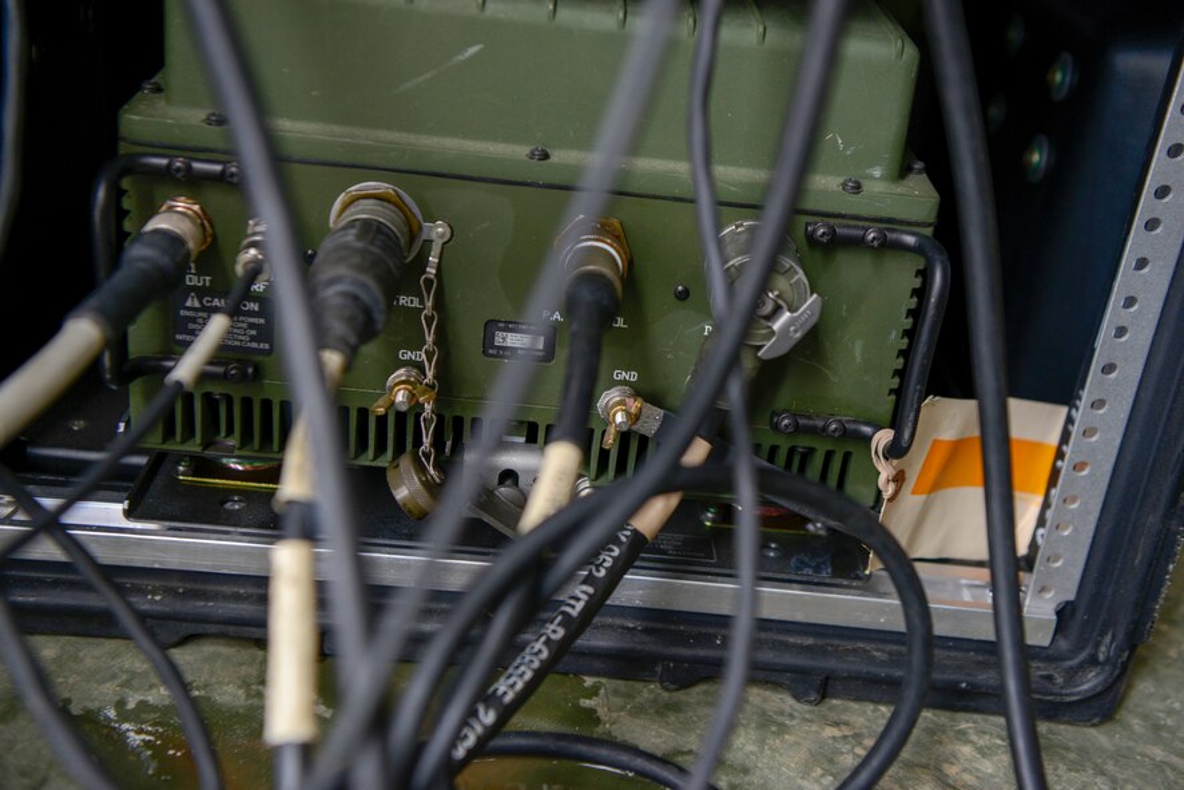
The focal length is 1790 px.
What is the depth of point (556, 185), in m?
0.71
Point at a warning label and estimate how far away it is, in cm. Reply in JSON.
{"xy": [241, 330], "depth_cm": 73.8}
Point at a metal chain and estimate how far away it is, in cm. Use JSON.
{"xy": [430, 348], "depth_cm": 73.7}
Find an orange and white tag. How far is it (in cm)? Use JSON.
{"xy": [957, 479], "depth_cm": 84.0}
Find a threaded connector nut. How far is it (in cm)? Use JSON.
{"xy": [373, 210], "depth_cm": 68.9}
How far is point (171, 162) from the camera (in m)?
0.70
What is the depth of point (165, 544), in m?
0.77
